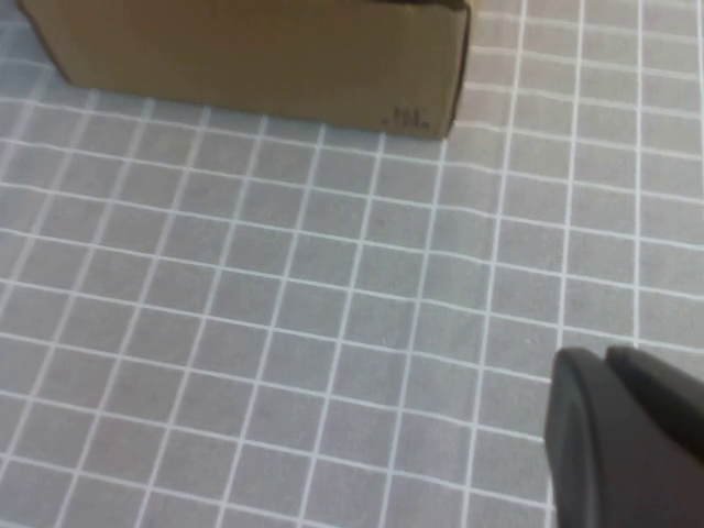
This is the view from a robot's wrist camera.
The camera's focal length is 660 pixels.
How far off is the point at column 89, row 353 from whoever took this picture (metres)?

Maybe 0.454 metres.

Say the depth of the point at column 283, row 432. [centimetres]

It's roughly 42.4 centimetres from the lens.

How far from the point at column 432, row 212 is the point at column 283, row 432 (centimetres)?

Somewhere around 19.3 centimetres.

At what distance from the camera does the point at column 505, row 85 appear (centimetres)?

That's 53.9 centimetres.

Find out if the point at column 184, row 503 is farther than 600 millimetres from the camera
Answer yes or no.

No.

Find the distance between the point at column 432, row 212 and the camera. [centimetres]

Approximately 49.1 centimetres.

